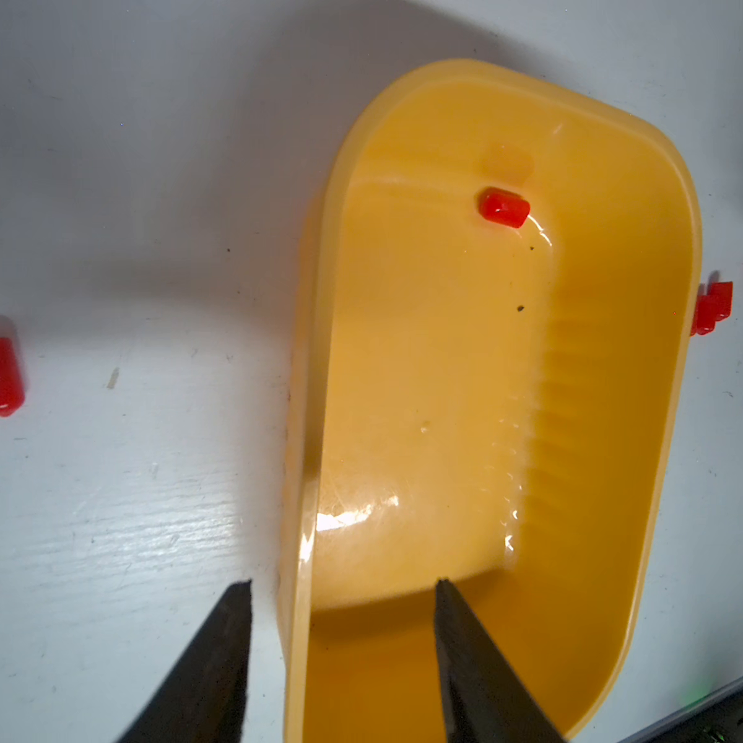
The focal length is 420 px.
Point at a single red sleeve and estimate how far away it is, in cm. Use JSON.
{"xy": [504, 208], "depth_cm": 19.3}
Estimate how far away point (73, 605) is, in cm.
16.2
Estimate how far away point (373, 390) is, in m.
0.191
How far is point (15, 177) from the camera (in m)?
0.135
